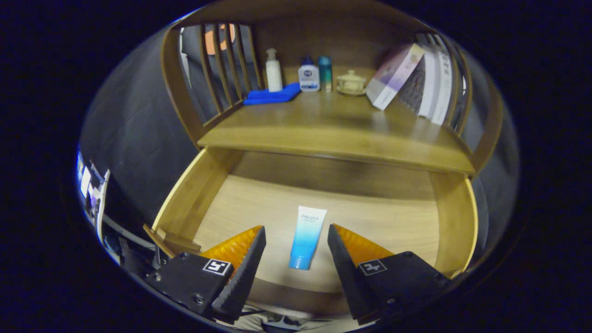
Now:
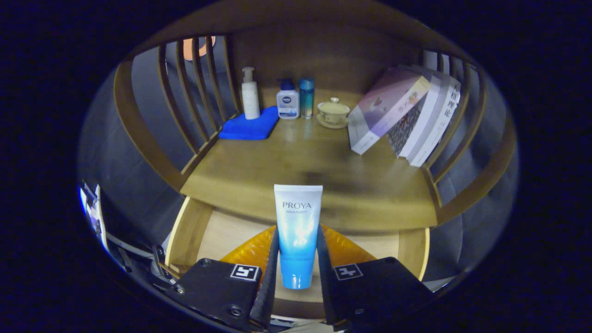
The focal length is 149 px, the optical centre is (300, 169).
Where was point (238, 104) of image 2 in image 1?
[262, 82]
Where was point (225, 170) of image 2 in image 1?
[248, 122]
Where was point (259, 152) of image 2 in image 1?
[284, 109]
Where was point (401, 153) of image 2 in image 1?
[421, 112]
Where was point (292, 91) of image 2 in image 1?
[312, 66]
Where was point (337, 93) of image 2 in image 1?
[353, 67]
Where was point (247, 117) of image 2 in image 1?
[270, 90]
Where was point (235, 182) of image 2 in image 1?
[258, 128]
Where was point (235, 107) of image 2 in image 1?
[259, 85]
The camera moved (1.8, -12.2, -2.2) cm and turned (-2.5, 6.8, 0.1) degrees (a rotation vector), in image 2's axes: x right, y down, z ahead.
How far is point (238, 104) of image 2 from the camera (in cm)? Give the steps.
Same point in image 1: (262, 82)
Lens distortion: too large to triangulate
Depth by eye ≈ 40.7 cm
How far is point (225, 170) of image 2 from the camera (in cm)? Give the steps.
Same point in image 1: (248, 122)
Lens distortion: too large to triangulate
Depth by eye ≈ 27.8 cm
